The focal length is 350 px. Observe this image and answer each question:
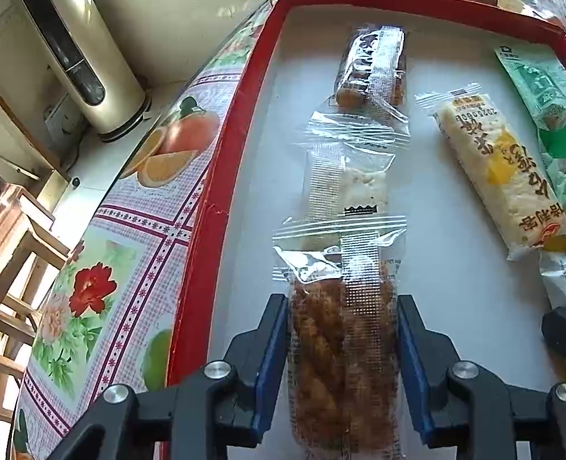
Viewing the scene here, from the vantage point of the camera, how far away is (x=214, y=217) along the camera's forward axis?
0.13 metres

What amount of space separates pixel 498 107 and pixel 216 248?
0.520 feet

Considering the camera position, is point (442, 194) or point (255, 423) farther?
point (442, 194)

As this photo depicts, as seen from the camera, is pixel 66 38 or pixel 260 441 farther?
pixel 66 38

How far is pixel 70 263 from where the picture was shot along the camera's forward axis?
19.2 centimetres

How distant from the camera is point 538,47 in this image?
163 mm

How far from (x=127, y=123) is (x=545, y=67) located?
188.8 cm

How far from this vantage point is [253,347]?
0.09 meters

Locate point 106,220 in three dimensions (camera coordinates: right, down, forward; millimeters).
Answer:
(-109, -5, 195)

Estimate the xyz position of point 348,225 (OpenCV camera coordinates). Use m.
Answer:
(0.024, -0.002, 0.124)

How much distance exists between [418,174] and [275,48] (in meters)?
0.11

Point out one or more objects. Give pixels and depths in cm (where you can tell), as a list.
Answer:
- red-rimmed white tray (243, 113): 15.5 cm
- clear-wrapped brown twist snack (343, 368)

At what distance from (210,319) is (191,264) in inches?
0.83

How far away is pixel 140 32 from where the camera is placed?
1.52 m

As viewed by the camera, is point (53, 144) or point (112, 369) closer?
point (112, 369)

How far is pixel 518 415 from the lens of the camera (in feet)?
0.19

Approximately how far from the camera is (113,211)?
7.75 inches

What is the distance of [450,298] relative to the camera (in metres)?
0.12
